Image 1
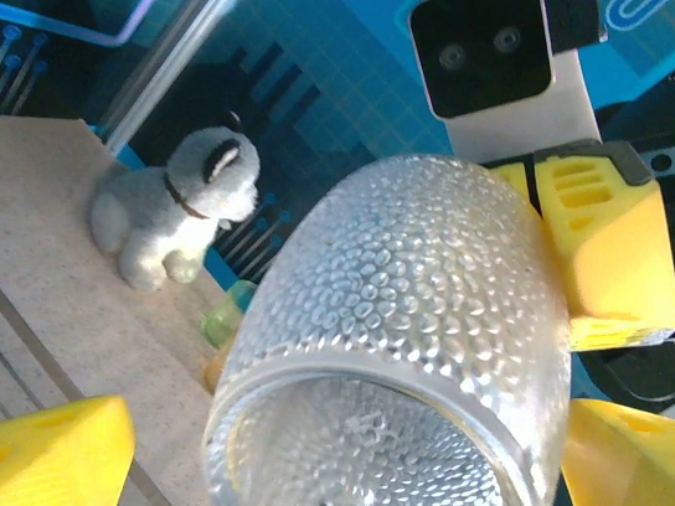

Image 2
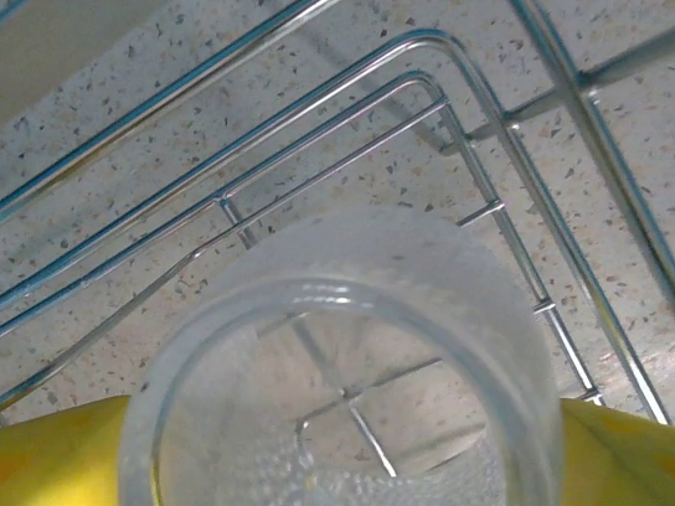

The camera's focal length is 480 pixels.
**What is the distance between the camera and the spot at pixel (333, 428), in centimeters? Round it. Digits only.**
17

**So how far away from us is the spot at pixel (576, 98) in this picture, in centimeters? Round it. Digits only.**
14

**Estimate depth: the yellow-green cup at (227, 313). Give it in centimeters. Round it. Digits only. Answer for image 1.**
65

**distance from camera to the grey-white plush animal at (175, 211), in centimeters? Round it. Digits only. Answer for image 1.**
58

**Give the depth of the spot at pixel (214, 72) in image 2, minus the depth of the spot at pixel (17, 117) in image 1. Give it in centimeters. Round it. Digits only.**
-50

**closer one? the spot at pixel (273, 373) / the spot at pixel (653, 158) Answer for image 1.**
spot at pixel (273, 373)

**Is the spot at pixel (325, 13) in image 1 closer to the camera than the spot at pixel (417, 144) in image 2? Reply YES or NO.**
NO

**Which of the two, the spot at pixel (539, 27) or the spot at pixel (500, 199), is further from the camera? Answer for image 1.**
spot at pixel (539, 27)

